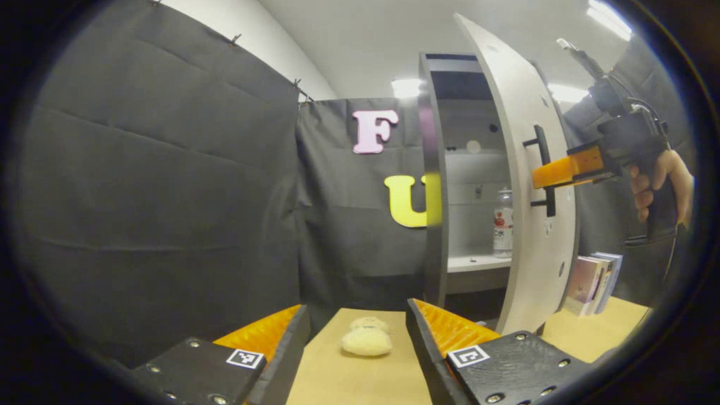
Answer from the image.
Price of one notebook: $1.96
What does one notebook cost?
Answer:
$1.96
Please report the distance between the lens and the shelf seen at (474, 260). Roughly is fine.
Answer:
54 cm
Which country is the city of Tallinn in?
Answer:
Tallinn is in Estonia.
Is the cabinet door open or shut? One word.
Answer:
Open
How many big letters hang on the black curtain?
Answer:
two letters
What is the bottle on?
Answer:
a cabinet shelf
